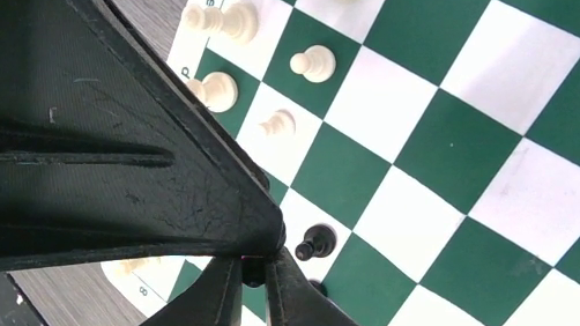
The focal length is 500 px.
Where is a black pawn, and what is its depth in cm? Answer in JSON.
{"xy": [317, 246], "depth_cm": 23.7}
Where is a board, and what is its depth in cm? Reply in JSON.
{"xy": [518, 156], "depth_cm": 18.9}
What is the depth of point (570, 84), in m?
0.176
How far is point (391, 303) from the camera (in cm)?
22.8
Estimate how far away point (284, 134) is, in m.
0.235
